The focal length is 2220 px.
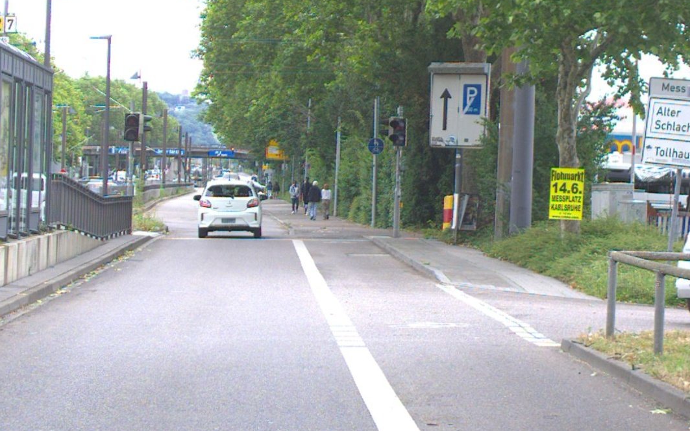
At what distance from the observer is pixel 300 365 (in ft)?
59.7

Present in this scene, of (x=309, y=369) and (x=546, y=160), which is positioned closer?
(x=309, y=369)

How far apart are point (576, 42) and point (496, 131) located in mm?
14730

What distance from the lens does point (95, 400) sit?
602 inches

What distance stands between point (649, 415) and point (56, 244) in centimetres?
1885

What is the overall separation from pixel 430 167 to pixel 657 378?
50.1 m

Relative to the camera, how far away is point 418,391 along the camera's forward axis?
53.1 ft

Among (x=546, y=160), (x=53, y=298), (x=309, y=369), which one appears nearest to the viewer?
(x=309, y=369)

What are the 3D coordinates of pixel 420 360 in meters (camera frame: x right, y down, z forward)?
(0.65, 1.23, 19.04)

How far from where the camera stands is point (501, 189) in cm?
5465

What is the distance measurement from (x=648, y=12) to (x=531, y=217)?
12.0 metres

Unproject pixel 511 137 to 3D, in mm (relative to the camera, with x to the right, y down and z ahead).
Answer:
(3918, -1809, 52459)

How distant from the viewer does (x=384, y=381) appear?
55.8 ft

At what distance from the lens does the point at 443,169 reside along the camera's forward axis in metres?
64.8

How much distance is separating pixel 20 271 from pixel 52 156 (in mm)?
4931

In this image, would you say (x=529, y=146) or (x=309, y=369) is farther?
(x=529, y=146)

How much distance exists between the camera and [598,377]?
17.5m

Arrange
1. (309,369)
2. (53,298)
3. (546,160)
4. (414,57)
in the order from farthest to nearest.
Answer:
(414,57) > (546,160) > (53,298) > (309,369)

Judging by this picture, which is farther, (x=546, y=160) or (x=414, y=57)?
(x=414, y=57)

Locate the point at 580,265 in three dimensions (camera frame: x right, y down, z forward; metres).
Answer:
(3.77, 0.80, 35.62)

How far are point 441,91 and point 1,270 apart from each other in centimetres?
3777

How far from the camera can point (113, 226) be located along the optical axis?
4519 cm

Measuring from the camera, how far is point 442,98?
63032 millimetres
